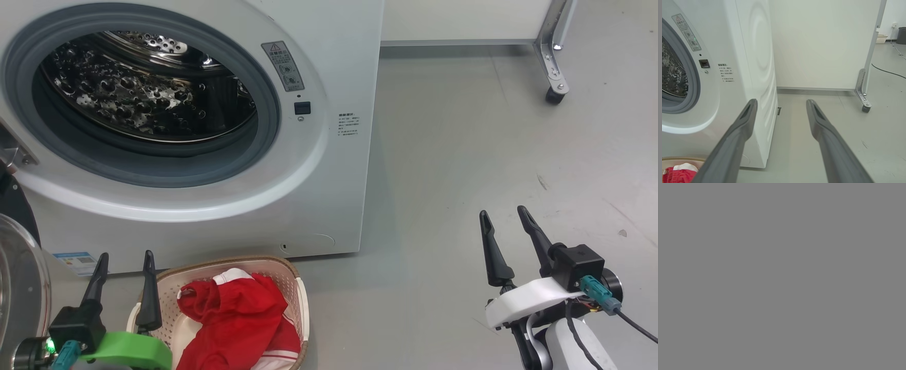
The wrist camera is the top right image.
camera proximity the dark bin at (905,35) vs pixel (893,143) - pixel (893,143)
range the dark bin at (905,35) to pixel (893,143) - 2476 millimeters
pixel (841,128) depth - 686 millimeters
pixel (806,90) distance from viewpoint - 1031 millimeters
